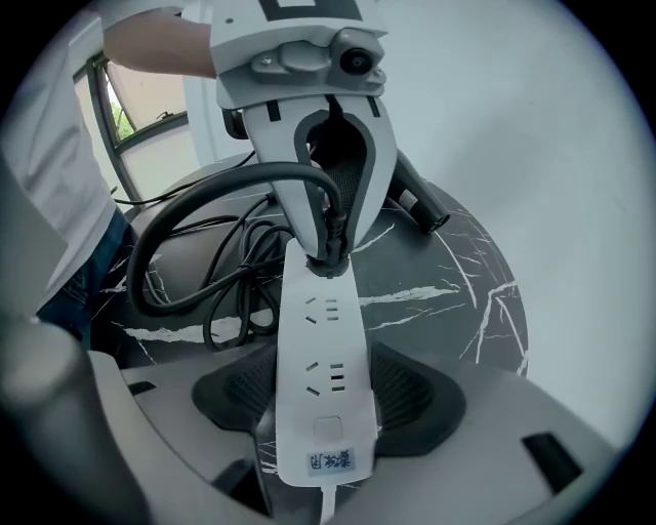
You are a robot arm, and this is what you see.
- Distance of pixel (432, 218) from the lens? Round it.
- roughly 0.19m
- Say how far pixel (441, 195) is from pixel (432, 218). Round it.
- roughly 0.26m
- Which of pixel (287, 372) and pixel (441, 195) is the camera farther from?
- pixel (441, 195)
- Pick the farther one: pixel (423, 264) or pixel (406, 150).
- pixel (406, 150)
